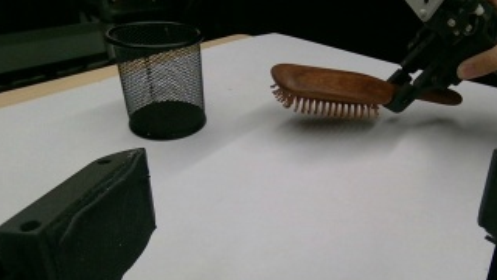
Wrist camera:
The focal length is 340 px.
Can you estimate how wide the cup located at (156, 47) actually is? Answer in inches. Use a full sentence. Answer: The cup located at (156, 47) is approximately 2.9 inches in width.
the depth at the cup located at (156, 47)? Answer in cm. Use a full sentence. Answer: The cup located at (156, 47) sits 29.7 centimetres from the camera.
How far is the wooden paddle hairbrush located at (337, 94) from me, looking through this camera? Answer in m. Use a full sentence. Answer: The wooden paddle hairbrush located at (337, 94) is at a depth of 0.367 metres.
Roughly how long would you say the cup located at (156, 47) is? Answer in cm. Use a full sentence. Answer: The span of the cup located at (156, 47) along its longest direction is 12.5 centimetres.
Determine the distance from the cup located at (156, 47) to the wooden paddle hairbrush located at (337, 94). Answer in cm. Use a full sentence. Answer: The real-world distance between the cup located at (156, 47) and the wooden paddle hairbrush located at (337, 94) is approximately 18.5 centimetres.
